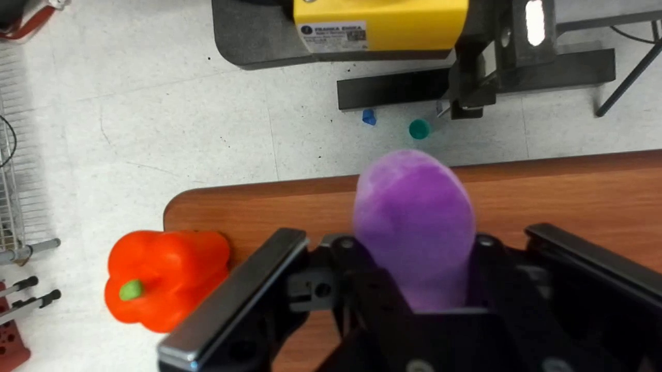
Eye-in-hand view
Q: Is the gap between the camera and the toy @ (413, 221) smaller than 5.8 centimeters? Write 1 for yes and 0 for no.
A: 0
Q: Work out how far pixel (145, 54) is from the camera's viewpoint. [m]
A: 1.018 meters
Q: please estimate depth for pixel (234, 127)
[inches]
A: 39.1 inches
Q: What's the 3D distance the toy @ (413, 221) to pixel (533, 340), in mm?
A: 62 millimeters
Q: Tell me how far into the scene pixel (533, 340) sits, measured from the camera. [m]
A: 0.076 meters
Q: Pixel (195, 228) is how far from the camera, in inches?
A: 9.0 inches
